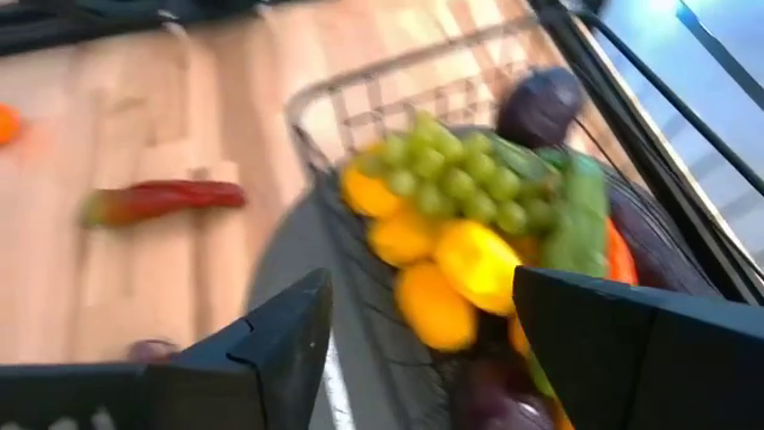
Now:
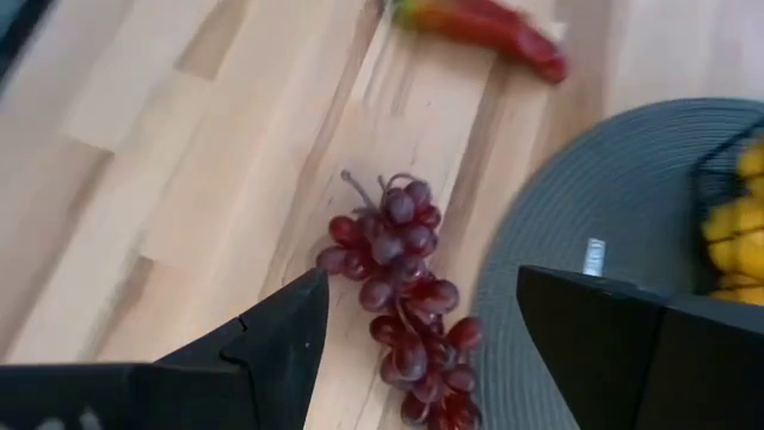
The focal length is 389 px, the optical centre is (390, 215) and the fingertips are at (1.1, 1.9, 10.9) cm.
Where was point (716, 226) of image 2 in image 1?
[380, 233]
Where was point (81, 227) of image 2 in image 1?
out of view
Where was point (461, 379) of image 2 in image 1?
out of view
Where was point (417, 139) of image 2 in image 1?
[153, 304]
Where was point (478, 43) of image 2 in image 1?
[171, 211]
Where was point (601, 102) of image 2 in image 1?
[280, 200]
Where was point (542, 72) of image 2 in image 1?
[228, 203]
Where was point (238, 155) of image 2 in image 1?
out of view
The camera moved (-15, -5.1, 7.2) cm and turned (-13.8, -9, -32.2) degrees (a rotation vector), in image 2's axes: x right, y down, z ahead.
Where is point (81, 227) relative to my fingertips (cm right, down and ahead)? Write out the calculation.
In image 1: out of view, so can't triangulate
Depth ≈ 24.2 cm
Right of the camera ≈ -19.5 cm
Down from the camera ≈ 0.7 cm
Offset = (right, down, depth) - fingertips = (-19.5, 0.7, 24.2) - (1.1, 1.9, 10.9) = (-20.6, -1.2, 13.3) cm
Between the fingers? no
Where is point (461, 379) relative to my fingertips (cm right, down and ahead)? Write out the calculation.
In image 1: out of view, so can't triangulate
Depth ≈ 21.8 cm
Right of the camera = (x - centre x) · depth / focal length = (461 - 390) · 21.8 / 389 = 4.0 cm
Down from the camera = (y - centre y) · depth / focal length = (379 - 215) · 21.8 / 389 = 9.2 cm
Offset = (right, down, depth) - fingertips = (4.0, 9.2, 21.8) - (1.1, 1.9, 10.9) = (2.9, 7.3, 10.9) cm
Between the fingers? no
